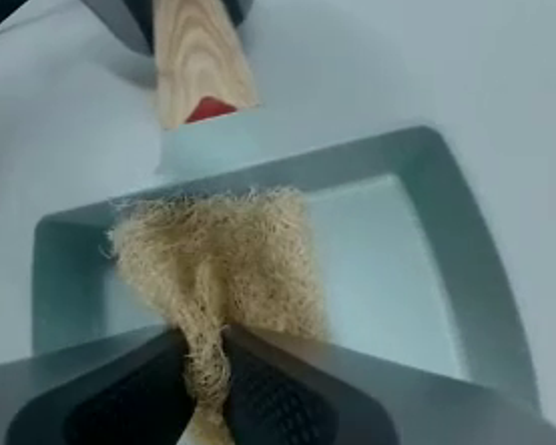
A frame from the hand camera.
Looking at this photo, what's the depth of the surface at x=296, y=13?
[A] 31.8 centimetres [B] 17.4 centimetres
B

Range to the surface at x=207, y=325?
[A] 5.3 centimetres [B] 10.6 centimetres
B

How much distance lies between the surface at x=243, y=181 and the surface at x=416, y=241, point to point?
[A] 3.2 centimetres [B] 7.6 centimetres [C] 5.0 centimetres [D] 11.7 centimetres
B

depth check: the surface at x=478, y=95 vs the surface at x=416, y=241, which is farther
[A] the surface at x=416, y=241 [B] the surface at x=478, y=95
B

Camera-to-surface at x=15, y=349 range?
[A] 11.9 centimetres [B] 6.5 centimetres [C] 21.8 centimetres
A

